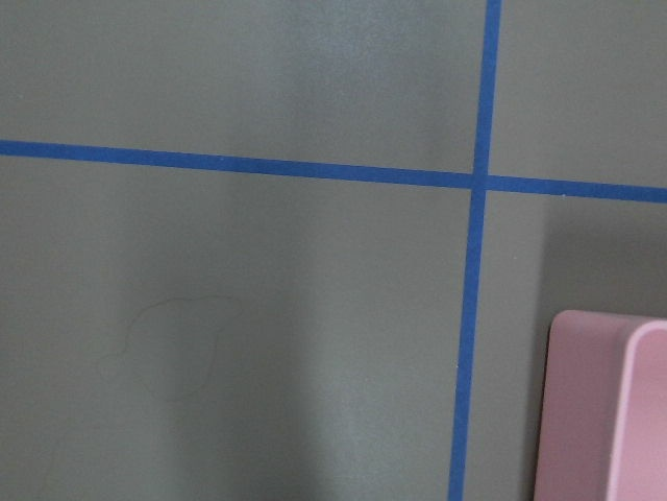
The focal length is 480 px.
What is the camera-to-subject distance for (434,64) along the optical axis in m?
0.32

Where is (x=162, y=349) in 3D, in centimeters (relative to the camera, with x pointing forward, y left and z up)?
(32.8, 11.8, -6.8)

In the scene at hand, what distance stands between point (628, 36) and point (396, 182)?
0.598 feet

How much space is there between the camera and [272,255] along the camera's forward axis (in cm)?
32.6

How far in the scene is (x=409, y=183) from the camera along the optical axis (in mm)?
323

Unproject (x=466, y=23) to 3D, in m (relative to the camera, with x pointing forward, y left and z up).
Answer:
(0.320, -0.088, 0.150)

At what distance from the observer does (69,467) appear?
13.03 inches

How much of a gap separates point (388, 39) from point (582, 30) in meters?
0.13

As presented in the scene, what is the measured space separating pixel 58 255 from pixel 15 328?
5.9 cm

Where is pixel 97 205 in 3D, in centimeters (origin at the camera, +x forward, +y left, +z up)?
(32.7, 16.1, 3.0)

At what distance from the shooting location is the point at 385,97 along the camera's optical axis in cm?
32.2

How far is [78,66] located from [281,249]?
185 millimetres

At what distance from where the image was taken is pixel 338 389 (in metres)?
0.33

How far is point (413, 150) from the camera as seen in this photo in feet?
1.06

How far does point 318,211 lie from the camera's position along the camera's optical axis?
1.065ft

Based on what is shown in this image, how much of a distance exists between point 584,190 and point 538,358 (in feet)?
0.38

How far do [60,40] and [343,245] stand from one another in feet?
0.78

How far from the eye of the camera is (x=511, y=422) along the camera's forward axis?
0.33 metres
